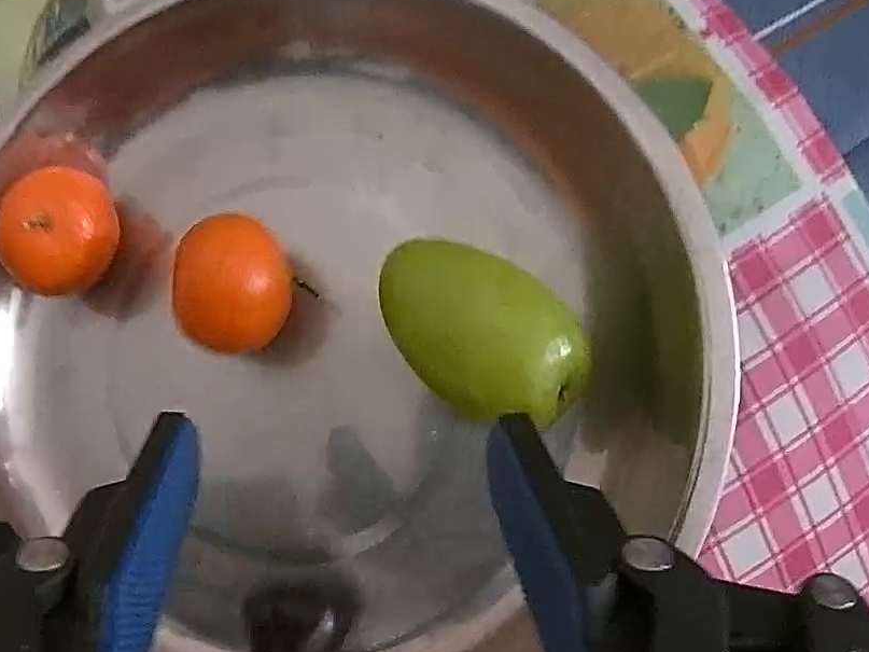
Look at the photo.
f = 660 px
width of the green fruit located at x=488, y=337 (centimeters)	3.5
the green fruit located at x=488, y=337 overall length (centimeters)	5.5
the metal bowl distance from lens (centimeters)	19.6
